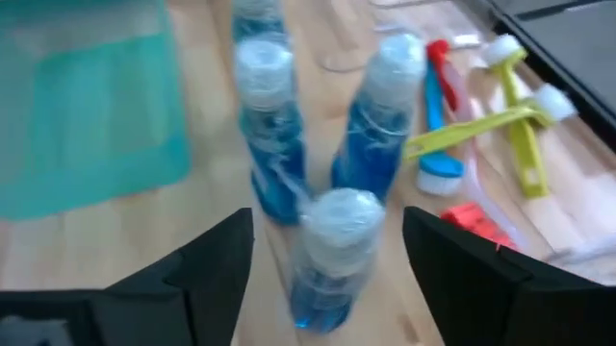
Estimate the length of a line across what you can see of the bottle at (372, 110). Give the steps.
True size ≈ 3.7 cm
Opposite edges: (351, 104), (410, 122)
Apparent size = √((410 − 351)² + (122 − 104)²) = 62 px
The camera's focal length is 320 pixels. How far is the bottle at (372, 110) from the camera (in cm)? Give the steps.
Depth = focal length × true size ÷ apparent size = 320 × 3.7 ÷ 62 = 19.1 cm
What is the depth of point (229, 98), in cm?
36.3
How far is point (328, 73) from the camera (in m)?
0.381
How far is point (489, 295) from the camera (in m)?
0.067
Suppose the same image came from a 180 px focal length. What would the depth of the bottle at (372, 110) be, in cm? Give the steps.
Depth = focal length × true size ÷ apparent size = 180 × 3.7 ÷ 62 = 10.7 cm
